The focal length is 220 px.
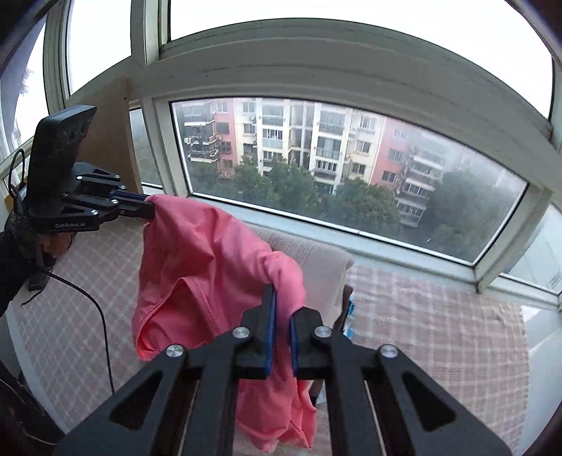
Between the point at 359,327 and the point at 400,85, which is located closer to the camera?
the point at 400,85

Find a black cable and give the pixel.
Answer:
(102,315)

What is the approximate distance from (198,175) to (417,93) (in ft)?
1.847

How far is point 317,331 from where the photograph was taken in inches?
3.68

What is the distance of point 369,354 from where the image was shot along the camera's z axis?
78mm

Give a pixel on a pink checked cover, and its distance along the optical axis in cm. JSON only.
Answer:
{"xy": [431, 315], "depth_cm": 36.4}

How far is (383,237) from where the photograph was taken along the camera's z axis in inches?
20.16

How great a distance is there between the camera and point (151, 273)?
0.784 feet

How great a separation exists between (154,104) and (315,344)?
55.8 centimetres

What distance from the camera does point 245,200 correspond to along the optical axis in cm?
58.2

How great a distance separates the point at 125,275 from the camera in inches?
16.16

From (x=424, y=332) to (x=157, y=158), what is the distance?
74.9cm

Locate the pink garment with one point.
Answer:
(207, 259)

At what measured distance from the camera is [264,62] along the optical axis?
0.262 meters

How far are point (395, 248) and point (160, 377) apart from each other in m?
0.532

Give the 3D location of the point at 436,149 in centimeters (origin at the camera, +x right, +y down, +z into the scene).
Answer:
(31.3, -17.5, 32.7)

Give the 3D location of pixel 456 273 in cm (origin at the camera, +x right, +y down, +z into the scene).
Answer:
(46.6, 9.7, 43.0)

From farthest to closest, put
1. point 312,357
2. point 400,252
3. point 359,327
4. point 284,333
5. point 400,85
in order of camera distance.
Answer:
1. point 400,252
2. point 359,327
3. point 400,85
4. point 284,333
5. point 312,357

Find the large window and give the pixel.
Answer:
[351, 168]

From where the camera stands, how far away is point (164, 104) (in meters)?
0.391

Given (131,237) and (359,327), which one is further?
(131,237)

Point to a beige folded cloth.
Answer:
[323,259]
